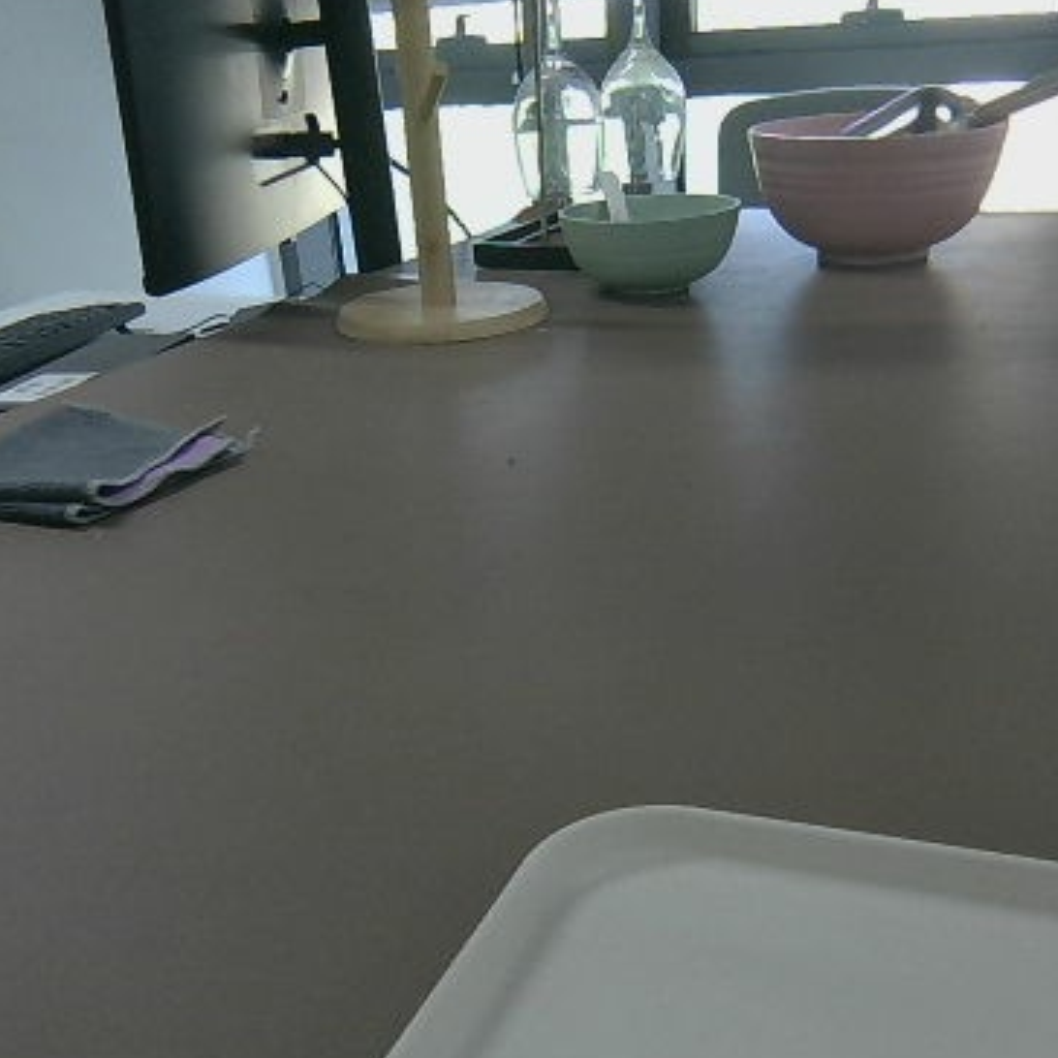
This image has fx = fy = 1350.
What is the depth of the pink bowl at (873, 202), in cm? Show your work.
Real span ~ 16.2 cm
Opposite edges: (759, 184), (980, 197)
Apparent span = sqrt((980 - 759)**2 + (197 - 184)**2) = 221 px
Depth = focal length * real span / apparent span = 1350 * 16.2 / 221 = 99.0 cm
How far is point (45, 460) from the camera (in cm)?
66.0
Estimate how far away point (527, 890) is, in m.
0.32
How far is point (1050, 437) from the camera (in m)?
0.63
